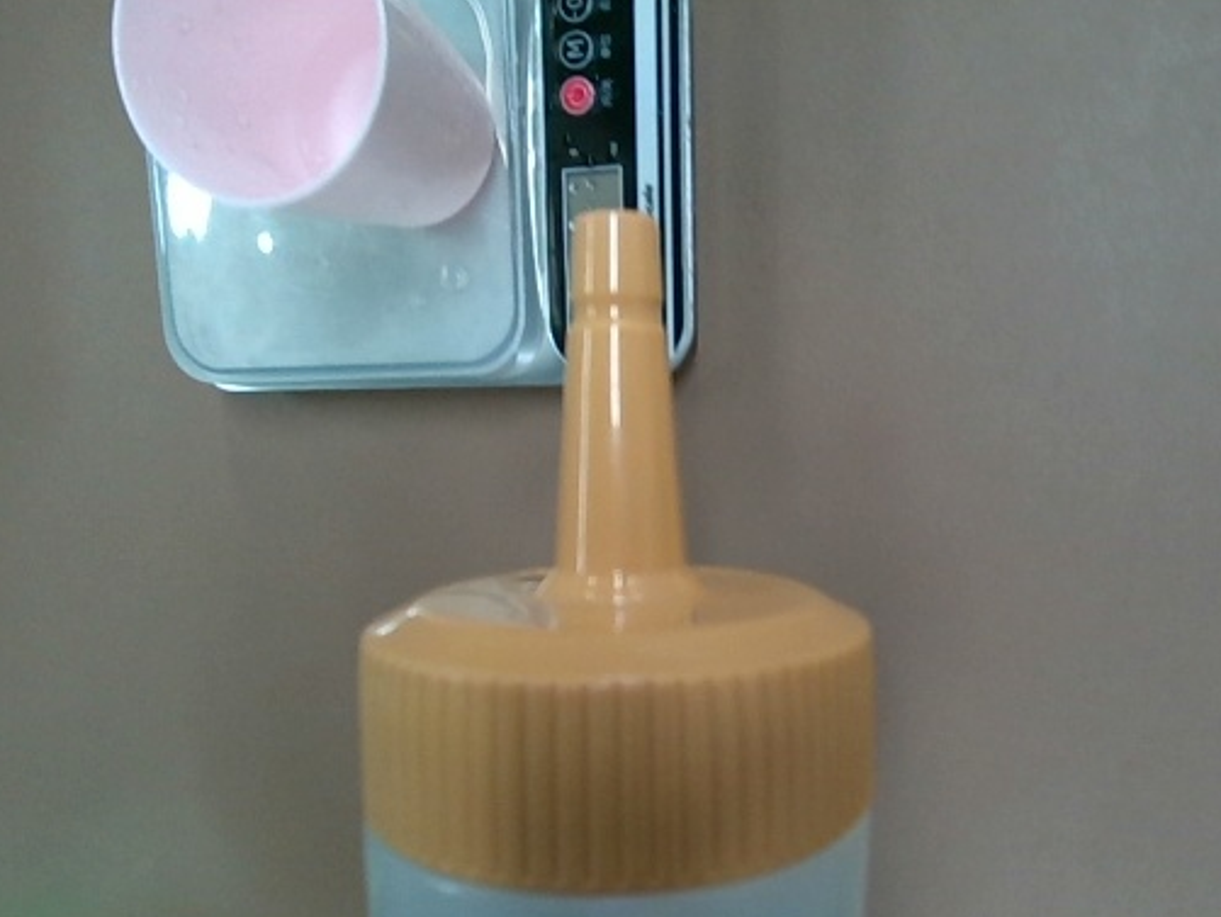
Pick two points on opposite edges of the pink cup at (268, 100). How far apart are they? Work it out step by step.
Real size ~ 9.7 cm
Opposite edges: (122, 100), (487, 100)
Size in the image = 487 - 122 = 365 px
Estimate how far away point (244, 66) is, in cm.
26.5
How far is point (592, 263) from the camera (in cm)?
24.6
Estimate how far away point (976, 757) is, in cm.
33.8
